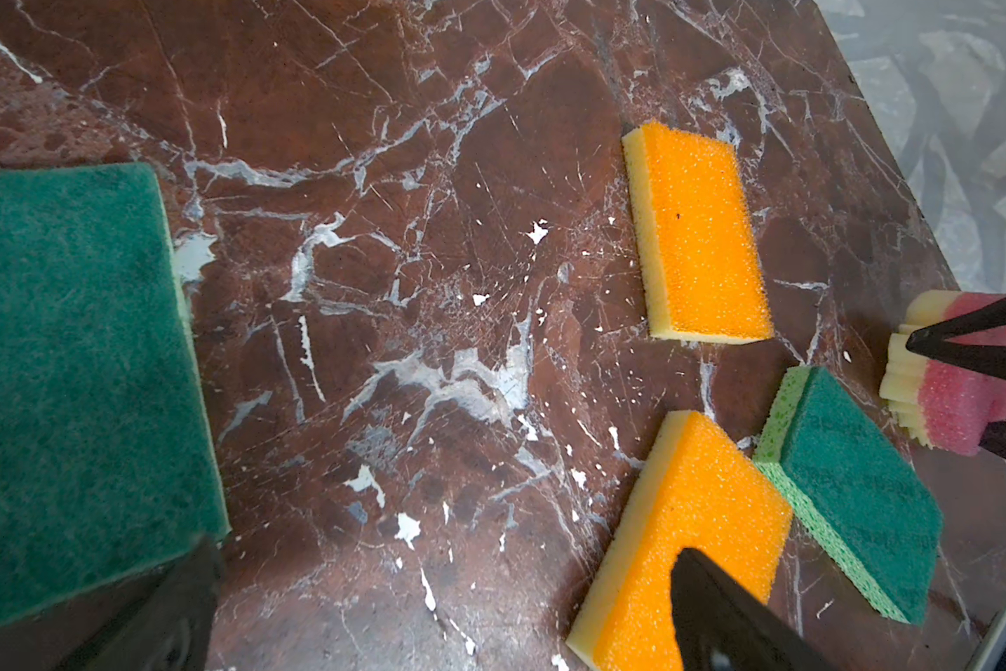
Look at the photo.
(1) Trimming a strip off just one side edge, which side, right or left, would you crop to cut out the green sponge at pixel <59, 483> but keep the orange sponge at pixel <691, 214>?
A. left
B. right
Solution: A.
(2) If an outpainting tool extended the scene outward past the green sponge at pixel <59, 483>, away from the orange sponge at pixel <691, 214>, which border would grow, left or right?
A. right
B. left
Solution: B.
